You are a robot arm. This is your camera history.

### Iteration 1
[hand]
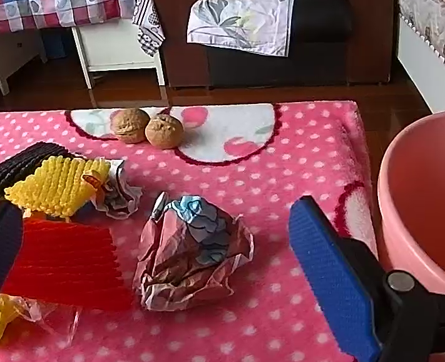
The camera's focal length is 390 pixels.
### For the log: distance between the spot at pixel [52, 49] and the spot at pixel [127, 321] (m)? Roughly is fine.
2.2

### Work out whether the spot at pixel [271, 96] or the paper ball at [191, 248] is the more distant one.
spot at pixel [271, 96]

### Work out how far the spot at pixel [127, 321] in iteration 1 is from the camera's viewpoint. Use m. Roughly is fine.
0.2

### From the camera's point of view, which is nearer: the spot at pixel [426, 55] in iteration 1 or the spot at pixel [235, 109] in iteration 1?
spot at pixel [235, 109] in iteration 1


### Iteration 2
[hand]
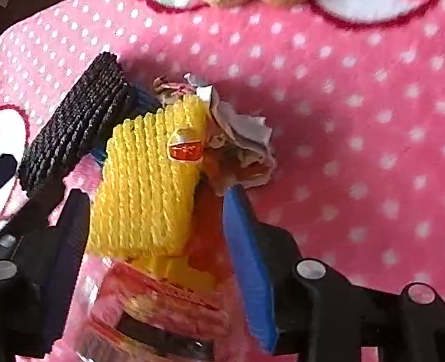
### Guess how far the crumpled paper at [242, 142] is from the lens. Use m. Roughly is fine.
0.2

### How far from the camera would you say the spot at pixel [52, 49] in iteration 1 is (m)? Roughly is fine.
2.0

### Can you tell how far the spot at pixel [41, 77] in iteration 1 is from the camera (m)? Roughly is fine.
1.8

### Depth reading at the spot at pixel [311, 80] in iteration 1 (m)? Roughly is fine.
1.4

